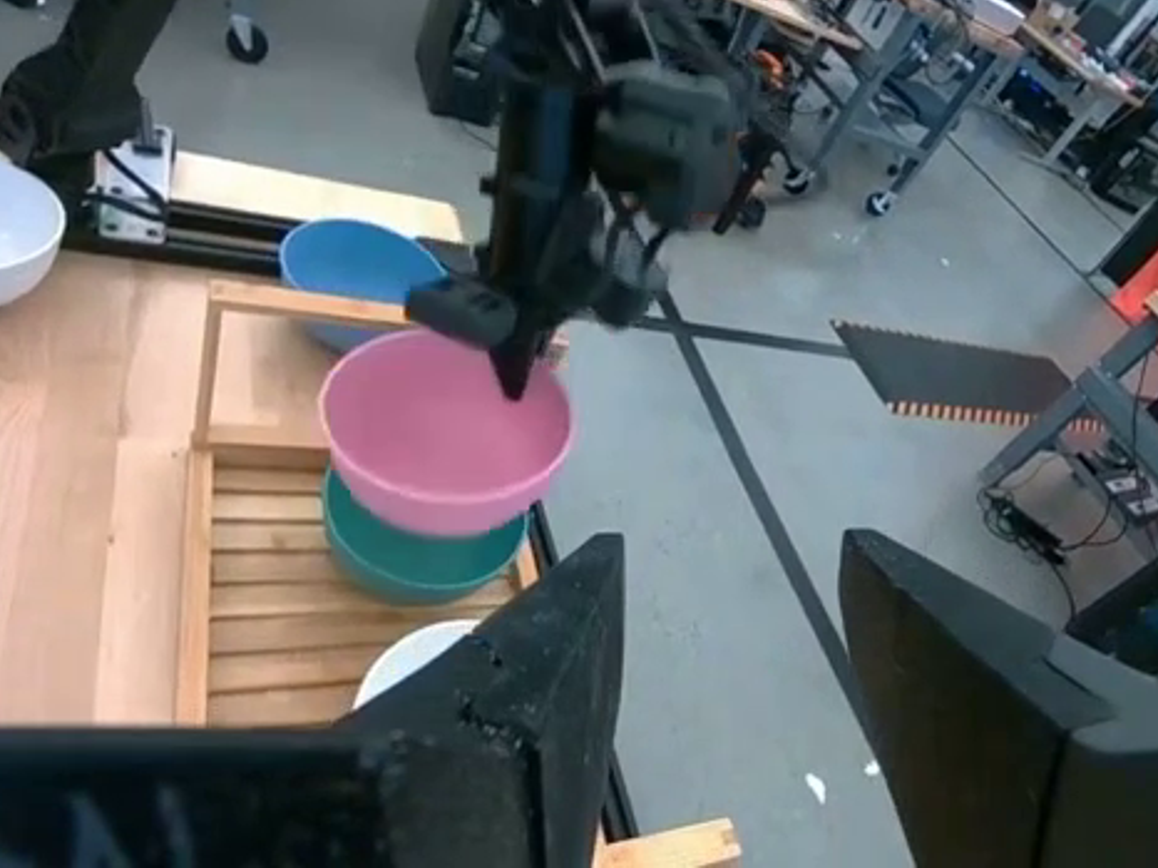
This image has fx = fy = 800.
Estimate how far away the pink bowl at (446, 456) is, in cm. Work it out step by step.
True span ~ 14.7 cm
Edge pixels: (321, 403), (555, 470)
Span in the image = sqrt((555 - 321)**2 + (470 - 403)**2) = 243 px
Depth = focal length * true span / span in the image = 800 * 14.7 / 243 = 48.4 cm
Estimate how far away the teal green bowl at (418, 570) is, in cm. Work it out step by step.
True span ~ 12.7 cm
Edge pixels: (326, 529), (506, 568)
Span in the image = sqrt((506 - 326)**2 + (568 - 529)**2) = 184 px
Depth = focal length * true span / span in the image = 800 * 12.7 / 184 = 55.2 cm
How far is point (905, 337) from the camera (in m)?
3.272
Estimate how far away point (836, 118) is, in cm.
371.1
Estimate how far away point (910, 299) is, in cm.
354.8
